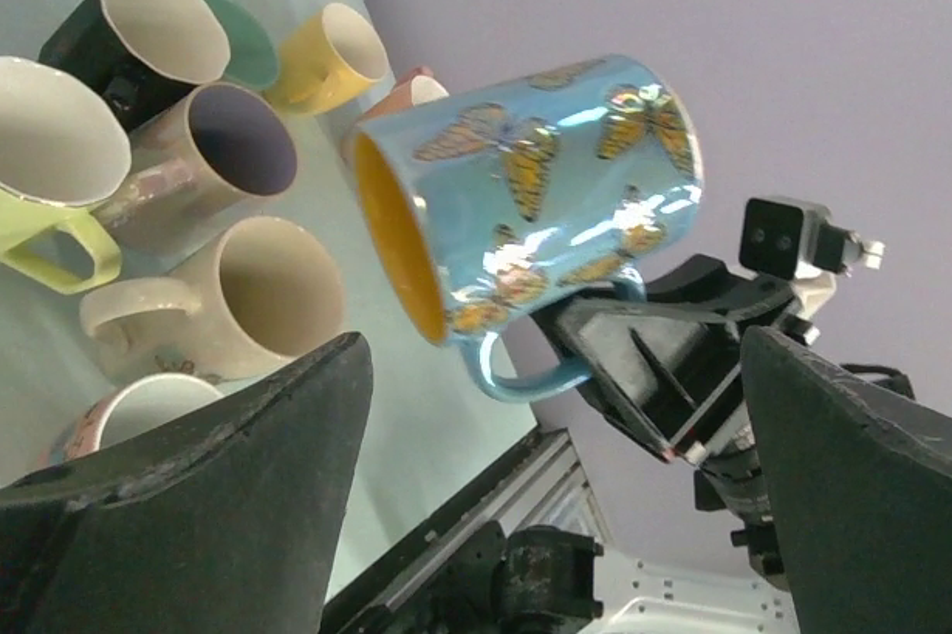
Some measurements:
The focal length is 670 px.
Query: how far is the hand from the blue butterfly mug at the finger tips
Use centimeters. No need to be exact.
Result: 9 cm
